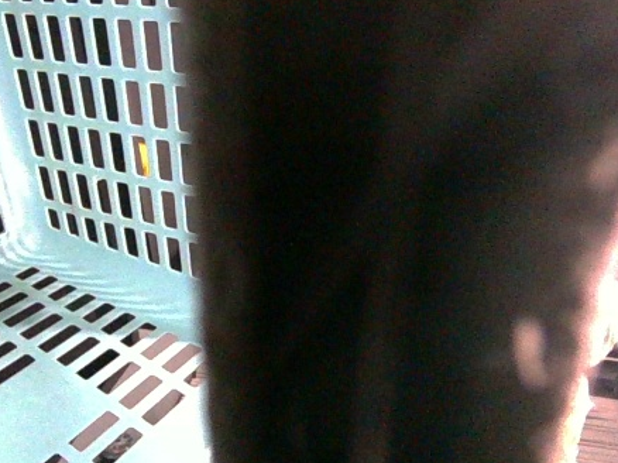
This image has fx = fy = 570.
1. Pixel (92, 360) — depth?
0.261 m
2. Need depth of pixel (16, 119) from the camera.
0.306 m
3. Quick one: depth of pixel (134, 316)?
0.284 m
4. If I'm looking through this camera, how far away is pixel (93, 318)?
0.286 m
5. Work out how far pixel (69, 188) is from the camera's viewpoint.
0.294 m
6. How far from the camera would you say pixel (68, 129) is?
0.288 m
